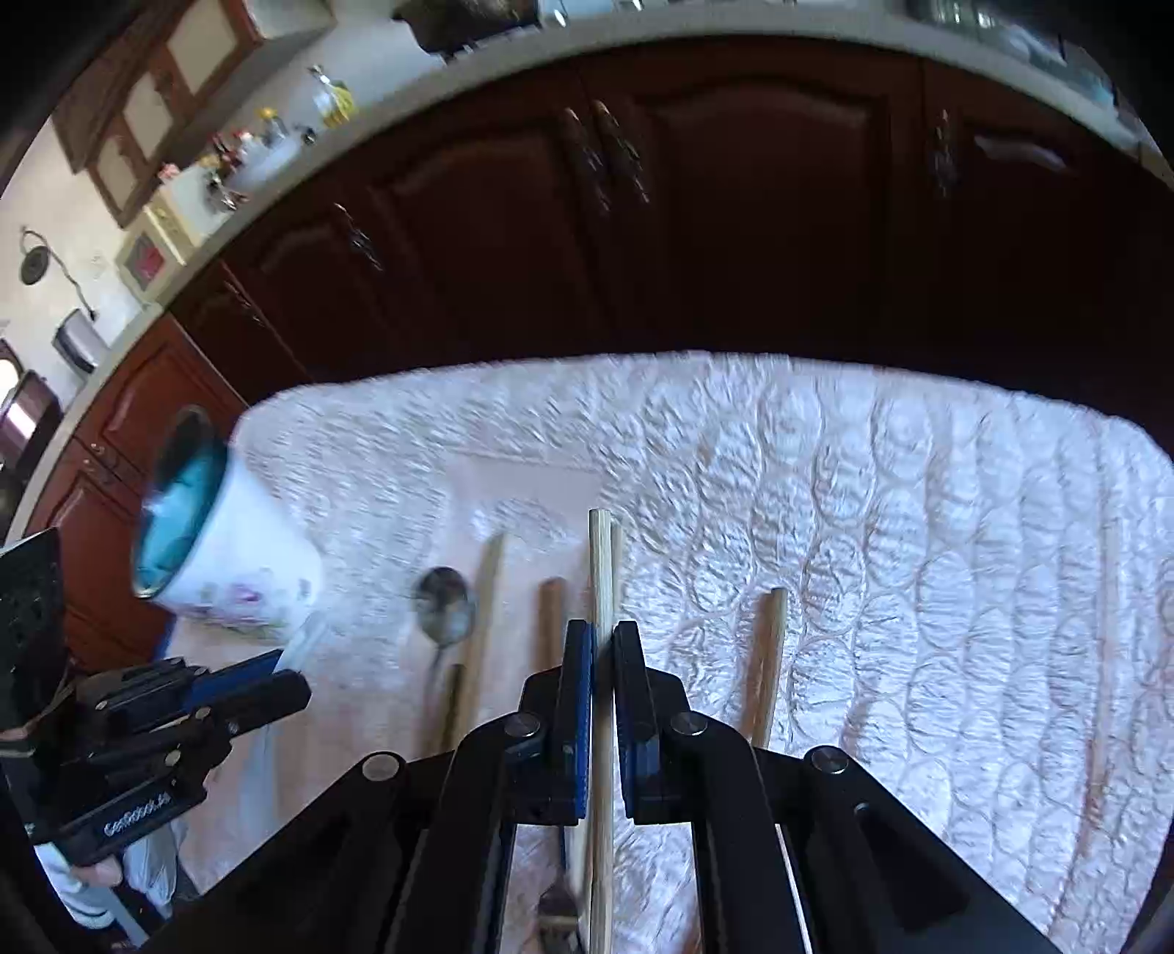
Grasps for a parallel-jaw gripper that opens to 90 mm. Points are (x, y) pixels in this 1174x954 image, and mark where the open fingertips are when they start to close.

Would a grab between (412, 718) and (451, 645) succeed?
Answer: No

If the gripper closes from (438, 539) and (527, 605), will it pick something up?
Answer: No

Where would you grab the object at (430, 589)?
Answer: [[419, 641], [475, 561]]

